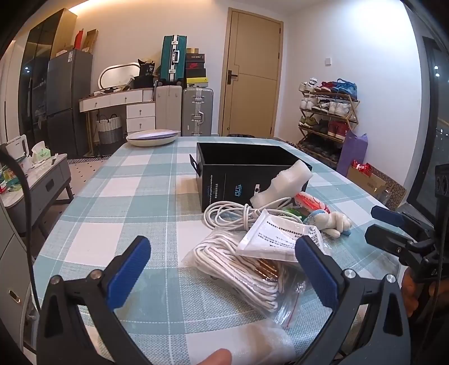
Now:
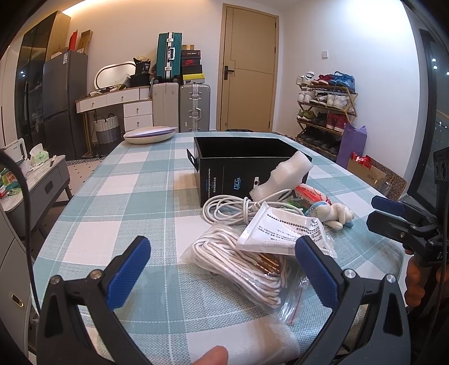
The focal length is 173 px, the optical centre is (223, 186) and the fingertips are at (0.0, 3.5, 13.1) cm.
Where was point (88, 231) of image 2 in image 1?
[90, 232]
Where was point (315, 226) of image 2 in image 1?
[313, 234]
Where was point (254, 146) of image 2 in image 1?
[256, 153]
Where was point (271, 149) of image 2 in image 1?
[273, 157]
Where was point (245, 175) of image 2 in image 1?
[246, 182]
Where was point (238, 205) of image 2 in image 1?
[238, 211]
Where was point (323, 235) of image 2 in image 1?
[320, 243]
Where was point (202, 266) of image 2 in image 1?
[202, 270]
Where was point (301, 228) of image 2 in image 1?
[299, 236]
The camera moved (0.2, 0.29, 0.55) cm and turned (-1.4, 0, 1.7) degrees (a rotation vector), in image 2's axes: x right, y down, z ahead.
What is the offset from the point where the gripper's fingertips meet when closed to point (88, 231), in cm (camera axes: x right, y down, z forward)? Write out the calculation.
Match in image 1: (90, 232)
Lens distortion: too large to triangulate
Estimated depth: about 17.3 cm
Right of the camera: about -18.2 cm
Down from the camera: about 6.0 cm
From the fingertips = (right, down, depth) - fingertips = (-18.2, 6.0, 17.3) - (0.0, 3.5, 13.1) = (-18.2, 2.5, 4.2) cm
Would closing now pinch that exact spot? no
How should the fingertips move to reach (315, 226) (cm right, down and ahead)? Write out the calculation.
Match in image 1: (313, 234)
Lens distortion: too large to triangulate
Estimated depth: about 15.0 cm
Right of the camera: about 9.1 cm
Down from the camera: about 3.9 cm
From the fingertips = (right, down, depth) - fingertips = (9.1, 3.9, 15.0) - (0.0, 3.5, 13.1) = (9.1, 0.4, 1.9) cm
Would closing now pinch that exact spot? no
